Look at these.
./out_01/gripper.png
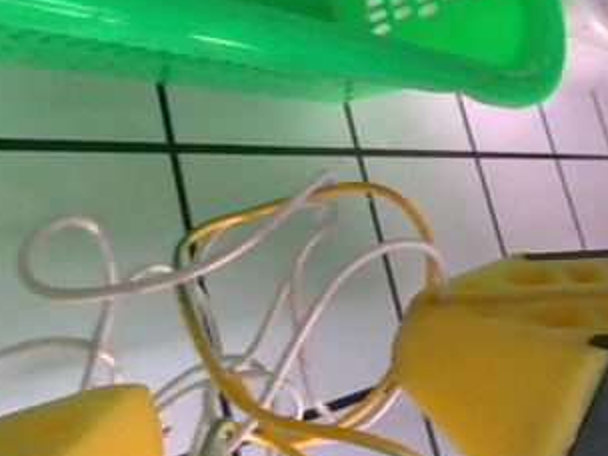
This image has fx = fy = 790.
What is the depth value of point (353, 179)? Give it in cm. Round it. The camera sees point (353, 179) at a depth of 35 centimeters.
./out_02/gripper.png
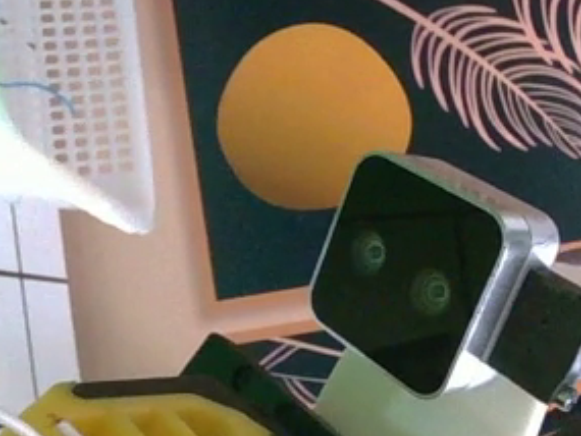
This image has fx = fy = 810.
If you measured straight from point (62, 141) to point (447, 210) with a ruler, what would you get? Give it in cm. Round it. Point (62, 141) and point (447, 210) are 46 centimeters apart.
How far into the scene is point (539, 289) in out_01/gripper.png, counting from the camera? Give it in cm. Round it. Along the camera's viewing axis, point (539, 289) in out_01/gripper.png is 16 centimeters out.
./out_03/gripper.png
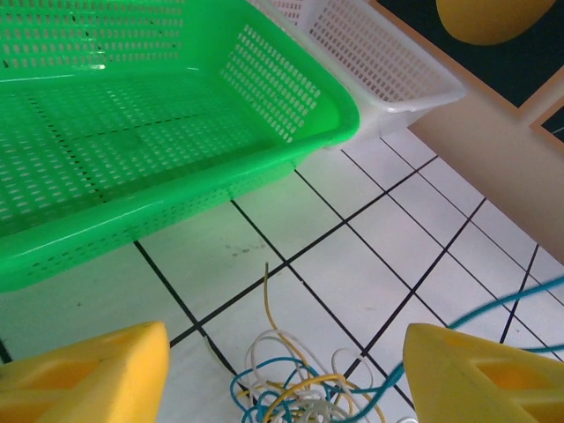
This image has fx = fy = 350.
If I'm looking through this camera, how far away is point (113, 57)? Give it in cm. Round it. The camera is separated from point (113, 57) by 36 centimeters.
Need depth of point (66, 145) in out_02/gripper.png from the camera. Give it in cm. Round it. Point (66, 145) in out_02/gripper.png appears at a camera distance of 58 centimeters.
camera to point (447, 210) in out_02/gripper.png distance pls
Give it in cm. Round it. The picture puts point (447, 210) in out_02/gripper.png at a depth of 16 centimeters.
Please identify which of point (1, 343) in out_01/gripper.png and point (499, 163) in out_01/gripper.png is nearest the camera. Comparing point (1, 343) in out_01/gripper.png and point (499, 163) in out_01/gripper.png, the smaller distance from the camera belongs to point (1, 343) in out_01/gripper.png.
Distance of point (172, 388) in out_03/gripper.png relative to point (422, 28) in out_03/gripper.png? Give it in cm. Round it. The distance from point (422, 28) in out_03/gripper.png to point (172, 388) in out_03/gripper.png is 65 centimeters.
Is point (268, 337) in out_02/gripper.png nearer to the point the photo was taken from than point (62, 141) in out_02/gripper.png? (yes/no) No.
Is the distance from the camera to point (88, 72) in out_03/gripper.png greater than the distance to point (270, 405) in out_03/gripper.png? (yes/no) Yes.
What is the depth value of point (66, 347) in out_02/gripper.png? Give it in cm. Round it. Relative to the camera, point (66, 347) in out_02/gripper.png sits at a depth of 66 centimeters.
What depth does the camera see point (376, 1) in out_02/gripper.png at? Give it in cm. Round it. Measured from the camera, point (376, 1) in out_02/gripper.png is 77 centimeters away.
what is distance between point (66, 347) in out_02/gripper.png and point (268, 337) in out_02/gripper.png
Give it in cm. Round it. The direct distance between point (66, 347) in out_02/gripper.png and point (268, 337) in out_02/gripper.png works out to 18 centimeters.
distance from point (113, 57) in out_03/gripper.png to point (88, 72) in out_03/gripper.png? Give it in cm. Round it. Measured point to point, point (113, 57) in out_03/gripper.png and point (88, 72) in out_03/gripper.png are 3 centimeters apart.
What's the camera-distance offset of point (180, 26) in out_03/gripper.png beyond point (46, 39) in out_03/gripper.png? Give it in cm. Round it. The depth of point (180, 26) in out_03/gripper.png exceeds that of point (46, 39) in out_03/gripper.png by 9 centimeters.
